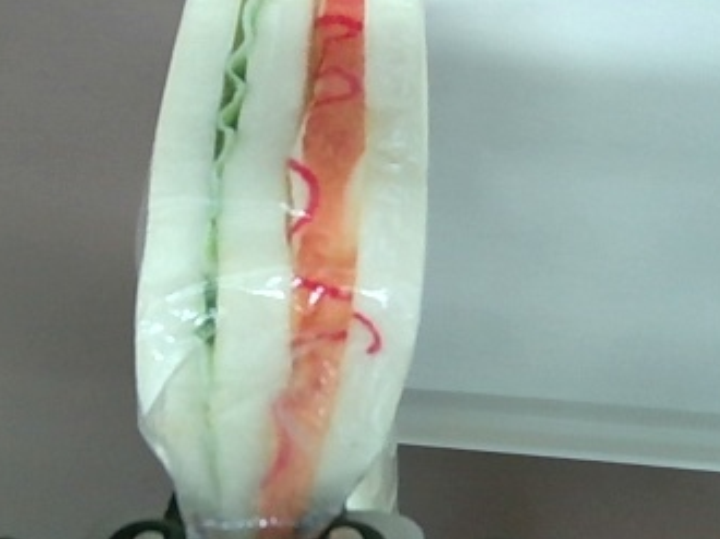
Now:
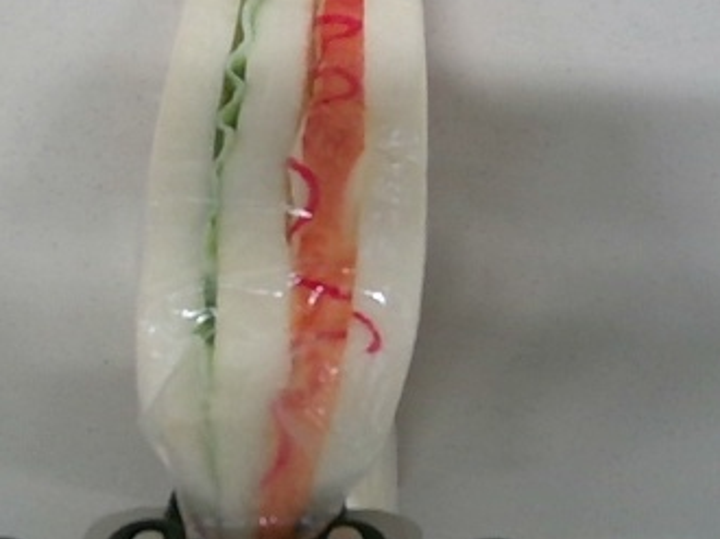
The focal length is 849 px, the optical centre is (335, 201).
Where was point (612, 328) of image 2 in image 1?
out of view
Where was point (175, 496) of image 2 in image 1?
on the gripper
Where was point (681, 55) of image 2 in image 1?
out of view
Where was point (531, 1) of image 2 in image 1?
out of view
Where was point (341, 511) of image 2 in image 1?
on the gripper
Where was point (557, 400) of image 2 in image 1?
out of view
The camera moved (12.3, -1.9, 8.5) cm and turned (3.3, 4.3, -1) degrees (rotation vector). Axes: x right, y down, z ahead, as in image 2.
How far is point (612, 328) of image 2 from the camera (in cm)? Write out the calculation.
Same point in image 1: out of view, so can't triangulate
Depth ~ 21.5 cm
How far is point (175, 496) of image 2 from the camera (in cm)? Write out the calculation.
Same point in image 1: it moves with the camera, so can't triangulate
Depth ~ 13.2 cm
